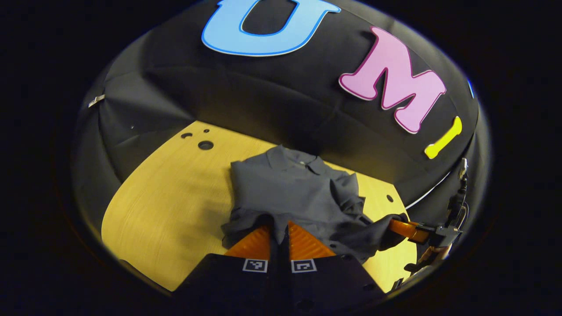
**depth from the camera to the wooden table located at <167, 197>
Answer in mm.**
239 millimetres

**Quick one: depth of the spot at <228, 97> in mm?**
356 millimetres

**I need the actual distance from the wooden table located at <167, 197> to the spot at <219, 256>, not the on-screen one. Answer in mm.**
283 millimetres

